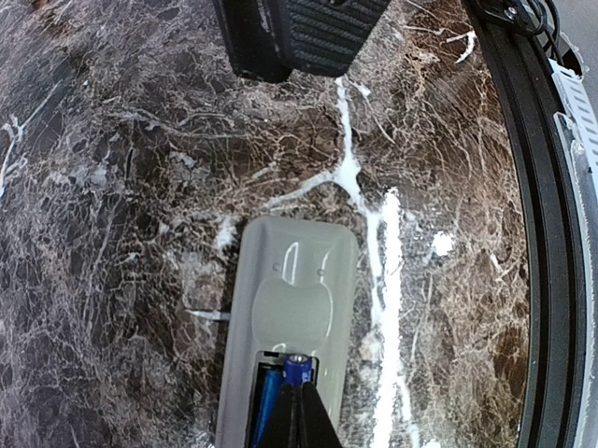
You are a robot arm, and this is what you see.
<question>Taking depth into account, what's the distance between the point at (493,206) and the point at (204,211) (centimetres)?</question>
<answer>15.7 cm</answer>
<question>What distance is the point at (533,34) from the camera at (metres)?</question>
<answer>0.204 m</answer>
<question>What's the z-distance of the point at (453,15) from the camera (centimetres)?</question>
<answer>20.5 cm</answer>
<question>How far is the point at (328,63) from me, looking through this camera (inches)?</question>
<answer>2.4 in</answer>
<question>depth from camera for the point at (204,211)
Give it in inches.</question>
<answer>5.9 in</answer>
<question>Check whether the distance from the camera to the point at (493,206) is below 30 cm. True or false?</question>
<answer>true</answer>
